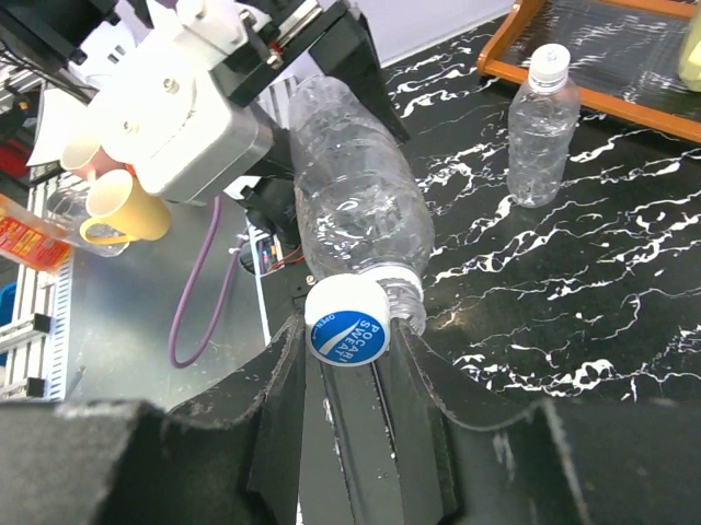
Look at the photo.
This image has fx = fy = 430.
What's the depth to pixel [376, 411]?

49.3 cm.

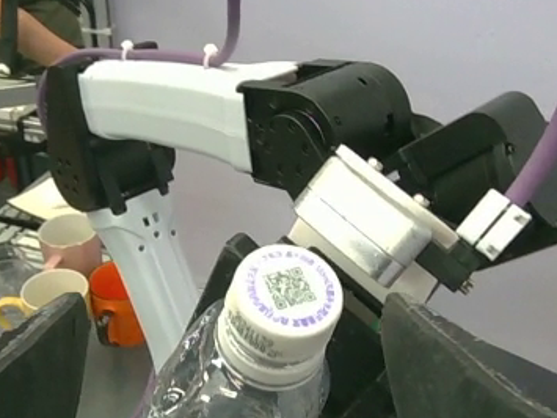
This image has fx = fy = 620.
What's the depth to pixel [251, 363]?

16.3 cm.

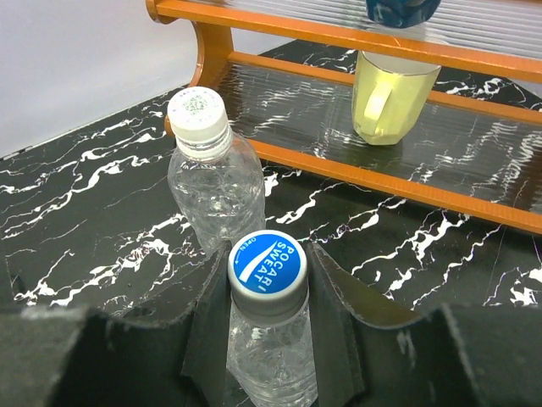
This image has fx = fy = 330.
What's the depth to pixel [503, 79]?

49.9 cm.

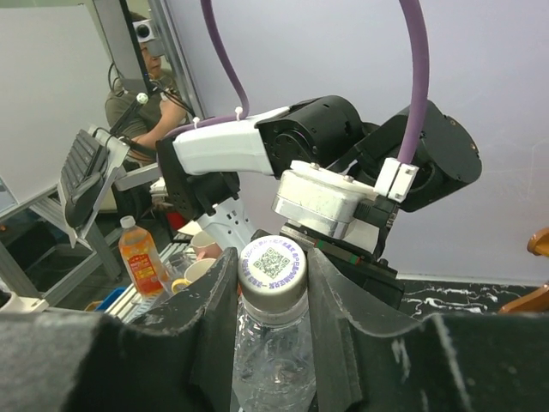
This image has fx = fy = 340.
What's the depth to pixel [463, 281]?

67.6 cm.

